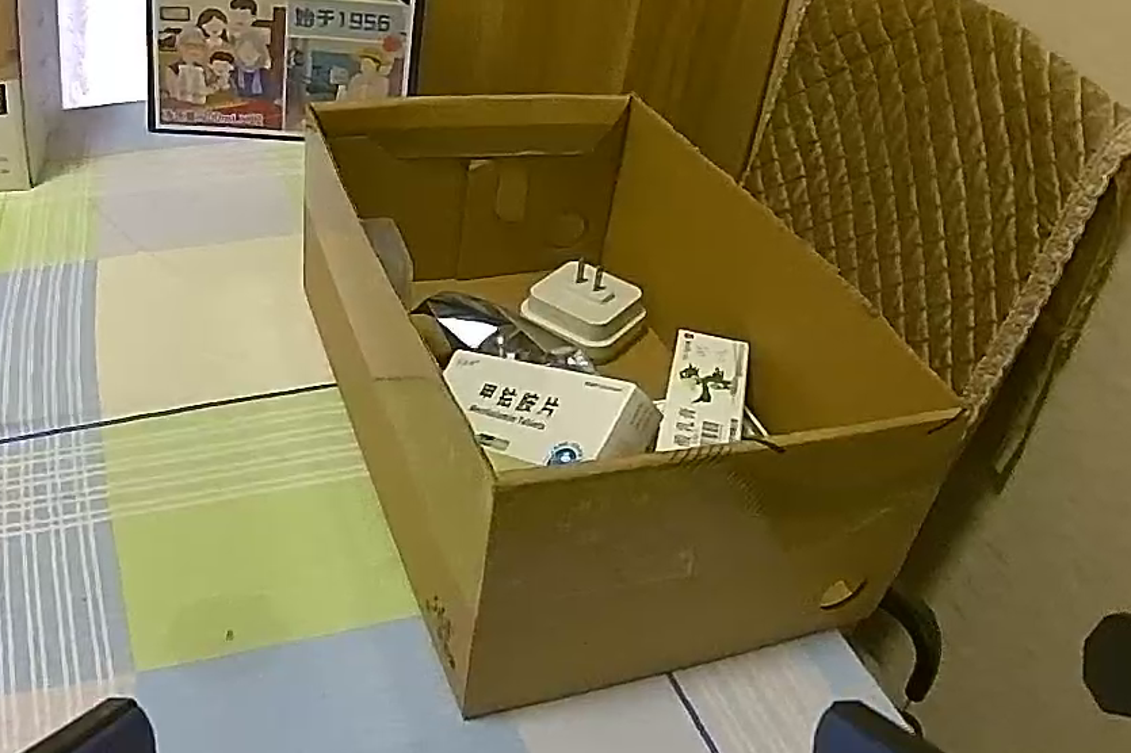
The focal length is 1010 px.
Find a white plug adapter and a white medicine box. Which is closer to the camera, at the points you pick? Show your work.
White plug adapter: at (584, 304), depth ≈ 59.2 cm
White medicine box: at (547, 412), depth ≈ 42.6 cm
Depths: 42.6 < 59.2
Closer: white medicine box
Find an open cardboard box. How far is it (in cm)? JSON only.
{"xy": [683, 565], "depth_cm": 37.4}
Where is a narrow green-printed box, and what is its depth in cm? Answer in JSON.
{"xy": [706, 392], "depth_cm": 48.7}
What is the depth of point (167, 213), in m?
0.686
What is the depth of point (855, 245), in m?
0.921
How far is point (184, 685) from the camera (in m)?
0.394
